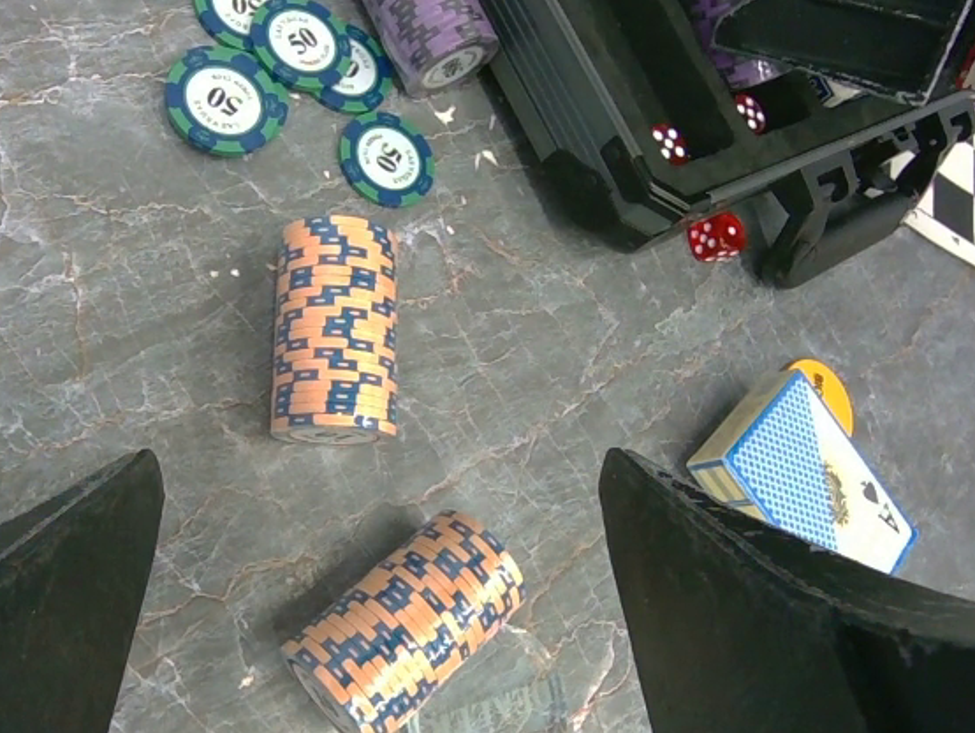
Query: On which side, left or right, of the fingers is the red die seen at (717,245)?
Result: right
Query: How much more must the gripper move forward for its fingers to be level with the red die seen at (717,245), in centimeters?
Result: 18.5
